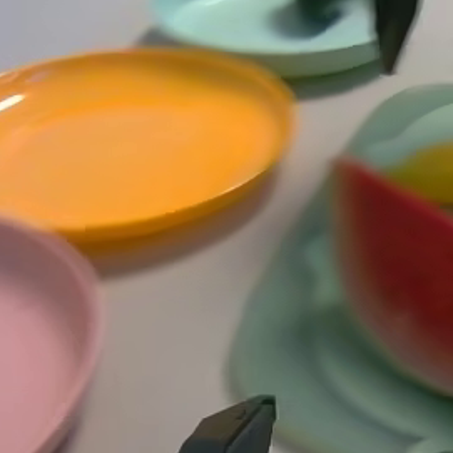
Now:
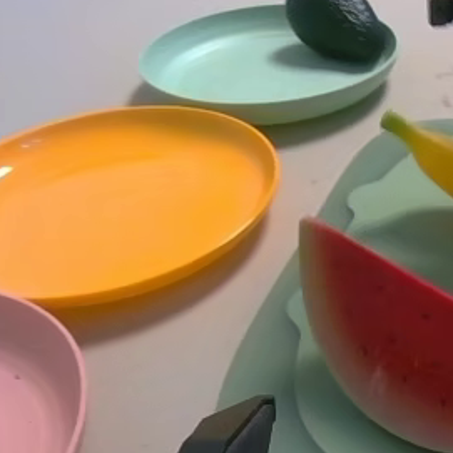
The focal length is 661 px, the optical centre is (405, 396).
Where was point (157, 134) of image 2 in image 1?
[168, 77]
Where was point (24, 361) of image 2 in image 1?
[32, 291]
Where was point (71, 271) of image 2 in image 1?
[79, 206]
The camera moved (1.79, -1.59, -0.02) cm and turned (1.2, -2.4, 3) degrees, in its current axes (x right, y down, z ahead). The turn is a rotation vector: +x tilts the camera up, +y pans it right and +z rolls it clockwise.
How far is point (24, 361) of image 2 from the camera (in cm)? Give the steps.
Same point in image 1: (32, 291)
Lens distortion: small
Without the rotation = (32, 291) rotated by (-1.2, 2.4, -3) degrees = (64, 326)
Disparity in x = 64 − 24 = 40 px
Pixels from centre = 64 − 405 = -341 px
Depth = (focal length × move right − pixels from centre × move ahead) ÷ disparity = (661 × 1.79 − (-341) × (-0.02)) ÷ 40 = (1183.19 − 6.82) ÷ 40 = 1176.37 ÷ 40 = 29.4 cm
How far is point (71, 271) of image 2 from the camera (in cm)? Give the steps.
Same point in image 1: (79, 206)
Lens distortion: small
Without the rotation = (79, 206) rotated by (-1.2, 2.4, -3) degrees = (106, 241)
Disparity in x = 106 − 71 = 35 px
Pixels from centre = 106 − 405 = -299 px
Depth = (focal length × move right − pixels from centre × move ahead) ÷ disparity = (661 × 1.79 − (-299) × (-0.02)) ÷ 35 = (1183.19 − 5.98) ÷ 35 = 1177.21 ÷ 35 = 33.6 cm
